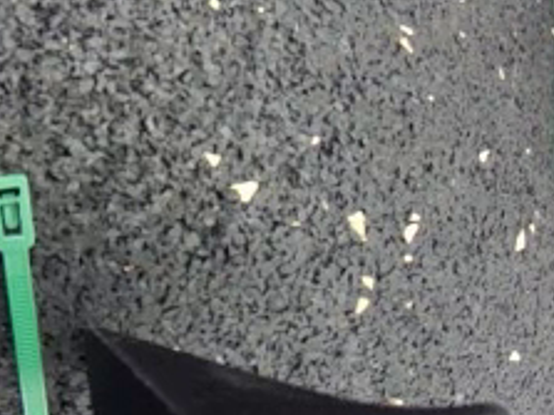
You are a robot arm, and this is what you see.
What depth would a depth sensor at the camera report for the spot at pixel (13, 31)? Roughly is fine. Tell me briefly. Around 0.10 m.
What's the camera depth reading for the spot at pixel (346, 68)? Roughly is fine. Tell me briefly. About 0.14 m from the camera.
So how far away from us is the spot at pixel (152, 304) in this picture? Roughly is fine. Tell me briefly. It's about 0.12 m away.
what is the distance from camera to the spot at pixel (463, 68) minus the distance to the spot at pixel (33, 326)
Roughly is fine. Tell me briefly. The spot at pixel (463, 68) sits 0.06 m further back.
